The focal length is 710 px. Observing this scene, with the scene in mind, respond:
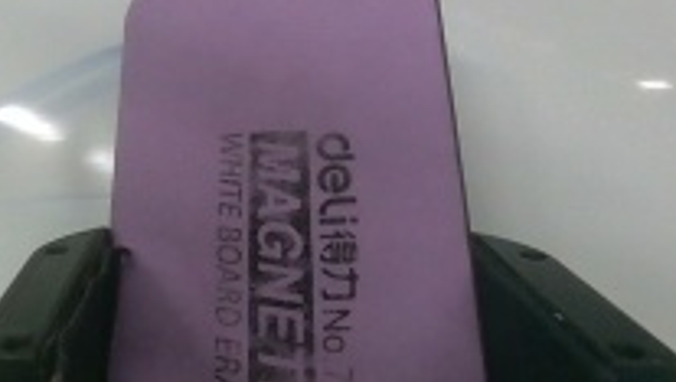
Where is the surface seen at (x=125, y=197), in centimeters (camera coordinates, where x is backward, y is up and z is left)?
(-8.9, -0.1, 2.7)

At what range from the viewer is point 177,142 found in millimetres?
92

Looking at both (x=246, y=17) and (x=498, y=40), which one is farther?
(x=498, y=40)

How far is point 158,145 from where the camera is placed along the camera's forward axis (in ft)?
0.300

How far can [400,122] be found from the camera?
9.3 cm

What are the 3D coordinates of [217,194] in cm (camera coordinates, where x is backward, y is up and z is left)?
(-8.9, 0.0, 1.5)

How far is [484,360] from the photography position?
0.271 feet

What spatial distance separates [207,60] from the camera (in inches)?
3.81

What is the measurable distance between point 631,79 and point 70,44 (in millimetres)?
114

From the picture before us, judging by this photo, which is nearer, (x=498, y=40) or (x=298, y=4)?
(x=298, y=4)

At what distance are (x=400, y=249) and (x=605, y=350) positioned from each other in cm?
2.5

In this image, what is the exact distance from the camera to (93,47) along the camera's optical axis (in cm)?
14.6

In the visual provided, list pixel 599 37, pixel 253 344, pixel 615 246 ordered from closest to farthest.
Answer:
pixel 253 344 < pixel 615 246 < pixel 599 37

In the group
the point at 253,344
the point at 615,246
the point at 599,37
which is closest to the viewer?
the point at 253,344

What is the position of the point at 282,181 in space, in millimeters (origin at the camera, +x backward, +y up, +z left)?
(-89, 1, 7)

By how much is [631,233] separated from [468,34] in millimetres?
51

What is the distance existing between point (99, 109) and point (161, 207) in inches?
2.37

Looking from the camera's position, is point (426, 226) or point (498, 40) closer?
point (426, 226)

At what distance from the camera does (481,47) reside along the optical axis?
0.508 feet

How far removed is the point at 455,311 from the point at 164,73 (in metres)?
0.049

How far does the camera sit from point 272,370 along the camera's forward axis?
8.0 cm

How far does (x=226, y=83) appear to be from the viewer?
0.095 meters
